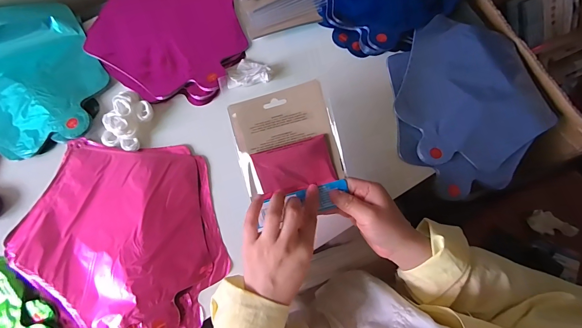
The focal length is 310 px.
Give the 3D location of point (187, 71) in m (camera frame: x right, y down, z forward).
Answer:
(-0.151, -0.135, 0.453)

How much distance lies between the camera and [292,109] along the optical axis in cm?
36.0

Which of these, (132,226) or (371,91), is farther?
(371,91)

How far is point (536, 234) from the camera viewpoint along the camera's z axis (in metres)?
0.76

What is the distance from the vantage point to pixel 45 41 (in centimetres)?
47.6

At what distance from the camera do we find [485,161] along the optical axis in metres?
0.43

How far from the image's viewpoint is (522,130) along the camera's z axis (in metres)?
0.45

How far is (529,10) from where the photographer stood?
2.601 ft

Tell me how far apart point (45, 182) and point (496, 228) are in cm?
91.5

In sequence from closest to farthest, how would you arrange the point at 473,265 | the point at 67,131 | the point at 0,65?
the point at 473,265
the point at 67,131
the point at 0,65

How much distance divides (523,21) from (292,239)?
0.90m

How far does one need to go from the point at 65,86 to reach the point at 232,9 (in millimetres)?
273

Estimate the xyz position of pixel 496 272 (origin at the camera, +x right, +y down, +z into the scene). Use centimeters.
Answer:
(23.0, 12.1, 34.6)

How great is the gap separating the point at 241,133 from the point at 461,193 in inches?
12.13

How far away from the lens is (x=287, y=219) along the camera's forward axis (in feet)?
1.03

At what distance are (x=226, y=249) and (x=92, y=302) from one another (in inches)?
6.72

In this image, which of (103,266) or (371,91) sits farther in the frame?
(371,91)

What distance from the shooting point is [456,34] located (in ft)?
1.55

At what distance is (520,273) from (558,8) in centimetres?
80.5

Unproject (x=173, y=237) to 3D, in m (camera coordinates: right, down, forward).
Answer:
(-0.152, 0.095, 0.400)

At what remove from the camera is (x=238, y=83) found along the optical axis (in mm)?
452

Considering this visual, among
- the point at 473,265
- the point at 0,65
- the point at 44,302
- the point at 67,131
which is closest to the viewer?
the point at 473,265

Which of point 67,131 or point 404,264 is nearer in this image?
point 404,264
